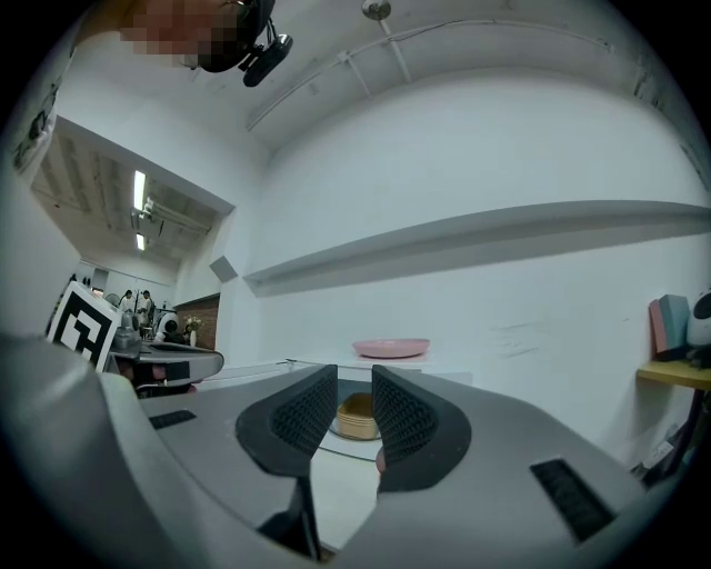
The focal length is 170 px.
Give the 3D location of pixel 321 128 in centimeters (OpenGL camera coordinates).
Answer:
(-32.2, 153.8, -130.0)

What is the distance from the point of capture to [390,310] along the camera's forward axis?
76.6cm

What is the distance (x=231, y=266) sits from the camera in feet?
3.842

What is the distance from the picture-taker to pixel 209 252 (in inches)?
85.19

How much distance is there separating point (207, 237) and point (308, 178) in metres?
2.899

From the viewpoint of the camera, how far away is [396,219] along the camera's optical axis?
2.197 ft

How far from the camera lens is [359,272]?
892mm

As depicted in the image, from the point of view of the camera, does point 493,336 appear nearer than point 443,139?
Yes

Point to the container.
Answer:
[356,417]

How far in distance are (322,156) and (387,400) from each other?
1478 millimetres

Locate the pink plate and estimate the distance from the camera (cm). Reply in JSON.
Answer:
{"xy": [390, 348], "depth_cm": 40.8}

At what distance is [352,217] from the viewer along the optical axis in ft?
2.582

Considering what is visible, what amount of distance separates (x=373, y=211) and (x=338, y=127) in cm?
113.4

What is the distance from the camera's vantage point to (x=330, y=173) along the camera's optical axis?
97.7 centimetres

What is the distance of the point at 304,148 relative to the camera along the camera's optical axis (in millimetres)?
1306

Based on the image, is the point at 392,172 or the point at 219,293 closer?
the point at 392,172

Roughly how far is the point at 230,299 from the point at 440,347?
1.504 metres

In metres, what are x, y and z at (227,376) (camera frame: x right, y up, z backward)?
(-0.262, -0.194, -0.270)
